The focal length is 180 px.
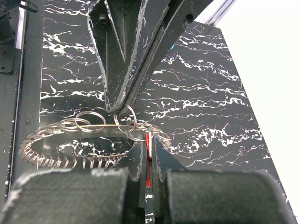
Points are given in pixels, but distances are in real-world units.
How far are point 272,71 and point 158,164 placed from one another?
711 millimetres

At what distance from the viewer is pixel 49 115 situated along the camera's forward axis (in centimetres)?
38.5

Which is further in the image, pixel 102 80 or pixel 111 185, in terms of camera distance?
pixel 102 80

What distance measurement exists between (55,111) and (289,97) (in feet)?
2.25

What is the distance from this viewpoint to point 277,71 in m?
0.62

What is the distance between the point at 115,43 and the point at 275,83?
2.197 feet

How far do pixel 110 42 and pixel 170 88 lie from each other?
1.416 ft

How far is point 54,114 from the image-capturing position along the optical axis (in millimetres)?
390

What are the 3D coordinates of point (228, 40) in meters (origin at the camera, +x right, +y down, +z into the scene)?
(0.341, -0.325, 0.805)

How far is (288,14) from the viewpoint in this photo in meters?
0.59

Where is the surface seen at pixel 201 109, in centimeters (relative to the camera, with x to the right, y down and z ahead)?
(16.0, -1.6, 58.1)

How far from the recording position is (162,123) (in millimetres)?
497

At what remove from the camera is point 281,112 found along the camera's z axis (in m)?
0.61

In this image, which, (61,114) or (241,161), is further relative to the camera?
(241,161)

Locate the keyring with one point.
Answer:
[100, 126]

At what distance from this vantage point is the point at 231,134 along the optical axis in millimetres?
594

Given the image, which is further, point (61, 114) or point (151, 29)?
point (61, 114)

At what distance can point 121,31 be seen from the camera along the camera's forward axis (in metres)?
0.13
